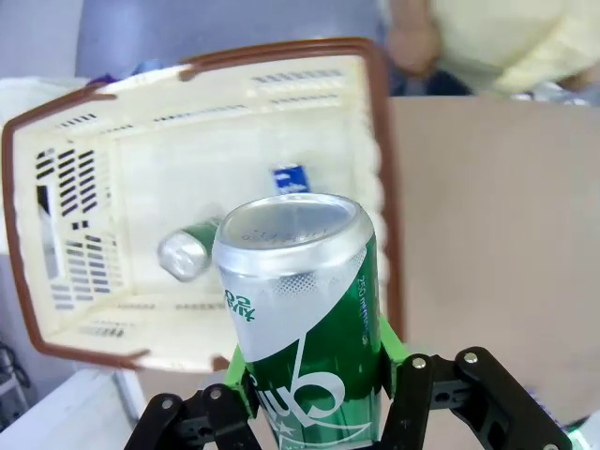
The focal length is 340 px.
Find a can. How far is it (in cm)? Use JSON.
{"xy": [294, 255], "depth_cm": 8.8}
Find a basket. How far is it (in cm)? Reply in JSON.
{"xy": [113, 166], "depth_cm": 42.0}
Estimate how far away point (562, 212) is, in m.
0.412
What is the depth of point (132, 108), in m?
0.284
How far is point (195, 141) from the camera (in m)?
0.420
